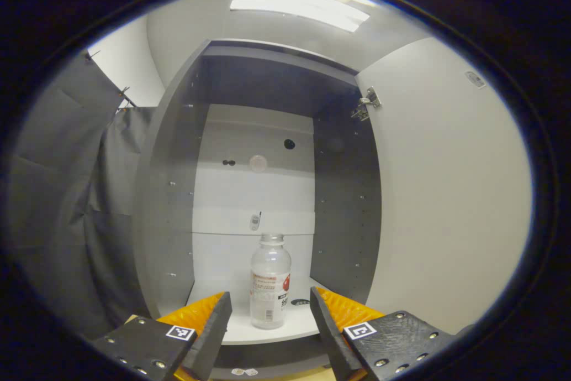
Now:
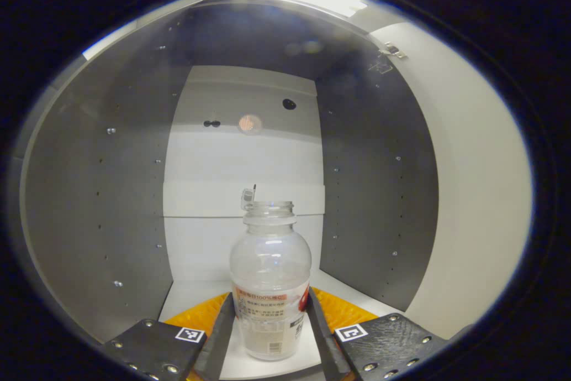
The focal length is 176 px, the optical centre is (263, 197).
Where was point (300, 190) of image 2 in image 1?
[295, 216]
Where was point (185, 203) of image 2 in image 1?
[209, 224]
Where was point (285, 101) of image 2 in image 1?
[286, 141]
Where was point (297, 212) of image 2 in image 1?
[291, 234]
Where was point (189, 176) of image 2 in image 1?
[212, 203]
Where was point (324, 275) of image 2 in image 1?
[313, 281]
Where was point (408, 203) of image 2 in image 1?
[367, 229]
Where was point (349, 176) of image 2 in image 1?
[331, 206]
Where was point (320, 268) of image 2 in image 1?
[310, 276]
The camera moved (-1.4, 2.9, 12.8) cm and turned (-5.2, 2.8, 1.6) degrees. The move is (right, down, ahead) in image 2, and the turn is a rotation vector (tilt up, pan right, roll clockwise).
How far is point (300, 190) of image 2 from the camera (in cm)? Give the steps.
Same point in image 1: (295, 216)
Lens distortion: small
Without the rotation = (295, 216) rotated by (5.2, -2.8, -1.6) degrees = (286, 199)
Disparity in x = 286 − 300 = -14 px
Pixels from centre = 286 − 263 = 23 px
Depth = (focal length × move right − pixels from centre × move ahead) / disparity = (176 × (-1.4) − 23 × 12.8) / (-14) = (-246.4 − 294.4) / (-14) = -540.8 / (-14) = 38.6 cm
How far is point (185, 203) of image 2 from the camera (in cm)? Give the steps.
Same point in image 1: (209, 224)
Lens distortion: too large to triangulate
Estimated depth ≈ 31.9 cm
